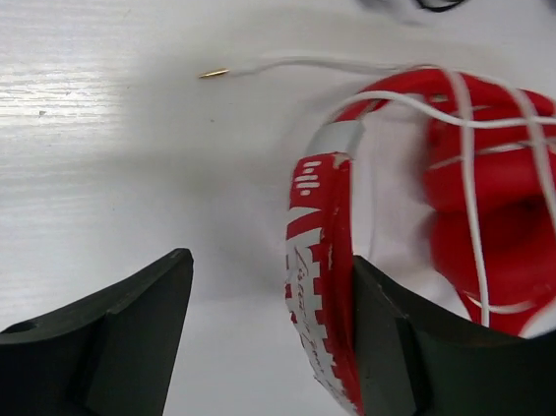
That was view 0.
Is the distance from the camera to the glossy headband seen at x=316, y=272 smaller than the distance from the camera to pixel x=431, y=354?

no

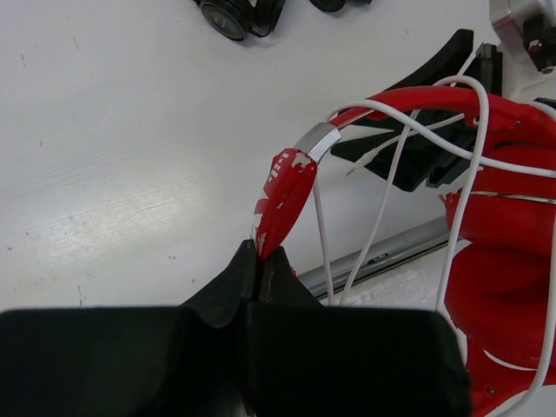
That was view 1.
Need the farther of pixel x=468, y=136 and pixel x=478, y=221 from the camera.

pixel x=468, y=136

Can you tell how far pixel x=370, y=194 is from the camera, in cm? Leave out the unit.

49.6

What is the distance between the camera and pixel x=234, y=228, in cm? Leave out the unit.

45.7

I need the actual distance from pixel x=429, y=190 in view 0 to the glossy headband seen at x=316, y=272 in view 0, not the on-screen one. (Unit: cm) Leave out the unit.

11.7

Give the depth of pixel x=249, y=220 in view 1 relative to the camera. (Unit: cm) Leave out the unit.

46.1

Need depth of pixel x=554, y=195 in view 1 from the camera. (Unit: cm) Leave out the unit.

13.8

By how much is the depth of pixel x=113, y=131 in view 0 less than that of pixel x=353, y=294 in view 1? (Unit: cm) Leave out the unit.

29.5

